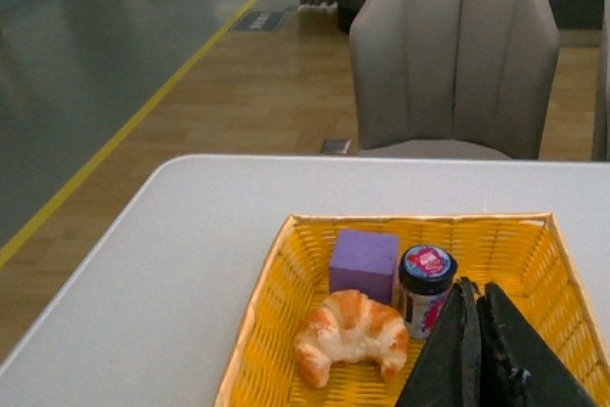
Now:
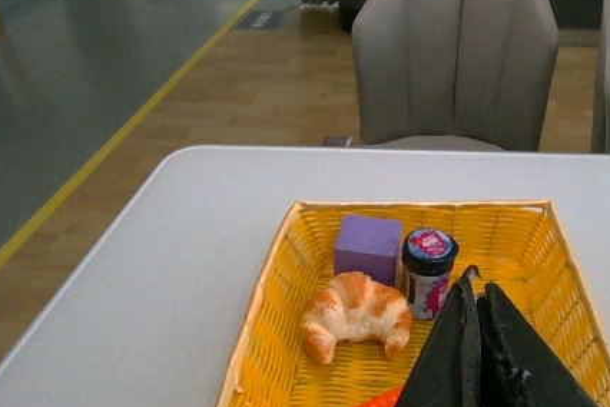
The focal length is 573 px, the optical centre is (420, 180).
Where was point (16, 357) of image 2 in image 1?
[0, 380]
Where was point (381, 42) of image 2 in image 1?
[379, 46]
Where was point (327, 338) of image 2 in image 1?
[321, 361]
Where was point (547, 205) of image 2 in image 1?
[549, 218]
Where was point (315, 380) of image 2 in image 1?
[309, 404]
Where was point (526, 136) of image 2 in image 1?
[526, 141]
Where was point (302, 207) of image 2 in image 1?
[297, 221]
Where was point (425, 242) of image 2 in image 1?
[423, 260]
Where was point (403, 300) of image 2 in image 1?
[400, 319]
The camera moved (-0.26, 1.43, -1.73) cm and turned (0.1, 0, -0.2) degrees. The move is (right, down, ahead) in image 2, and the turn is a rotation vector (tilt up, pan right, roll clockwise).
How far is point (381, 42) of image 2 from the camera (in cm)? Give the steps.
In image 1: (379, 46)
Lens distortion: small
Corrected for the turn = (379, 46) rotated by (-0.1, 0, 0.2) degrees = (379, 47)
Shift in y = 47 - 42 = 5 px, too small to triangulate
Estimated depth ≈ 119.4 cm
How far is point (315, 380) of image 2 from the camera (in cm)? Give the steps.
In image 1: (309, 404)
Lens distortion: small
Corrected for the turn = (309, 404) rotated by (-0.1, 0, 0.2) degrees = (308, 405)
Shift in y = 405 - 380 = 25 px
Pixels from centre = 405 - 180 = 225 px
Depth = (focal length × move down - pixels from centre × move ahead) / shift = (573 × 1.43 - 225 × (-1.73)) / 25 = (819.39 - (-389.25)) / 25 = 1208.64 / 25 = 48.3 cm
